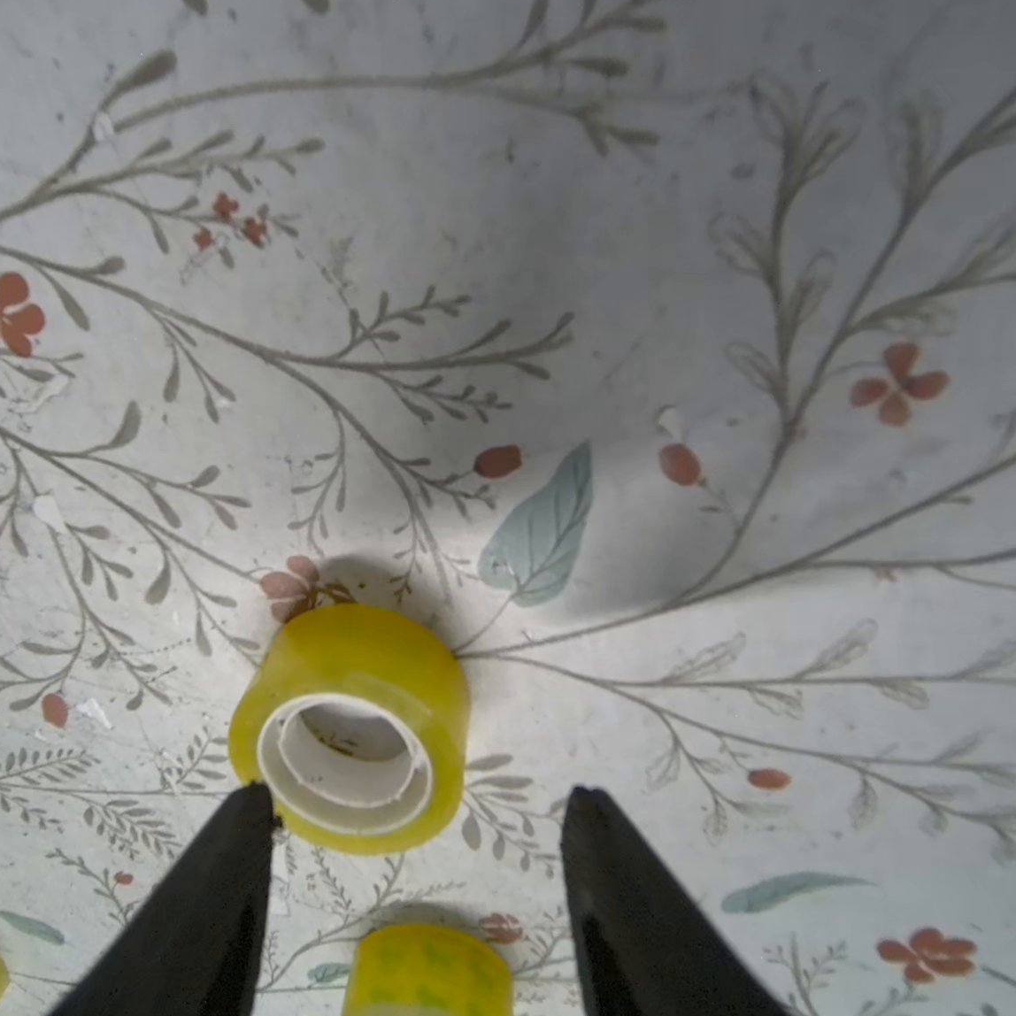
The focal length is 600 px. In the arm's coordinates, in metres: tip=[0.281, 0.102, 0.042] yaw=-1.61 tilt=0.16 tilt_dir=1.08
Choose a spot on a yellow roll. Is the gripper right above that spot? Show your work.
Yellow roll: pixel (364, 758)
Spot straight below the gripper: (448, 711)
Offset right in the image ~ -0.021 m
Offset up in the image ~ -0.030 m
Image right, in the arm's axes = (cos(yaw), sin(yaw)) = (cos(-1.61), sin(-1.61)) = (-0.039, -0.999)
Image up, in the arm's axes = (-sin(yaw), cos(yaw)) = (0.999, -0.039)
Move = offset right * image right + offset up * image up = -0.021 * (-0.039, -0.999) + (-0.030) * (0.999, -0.039) = (-0.029, 0.022) m
Goal = tip + move = (0.281, 0.102) + (-0.029, 0.022) = (0.252, 0.124) m
Distance to move = sqrt((-0.029)**2 + 0.022**2) = 0.036 m
Lined up (within 0.02 m)? 0.036 >= 0.02, so no
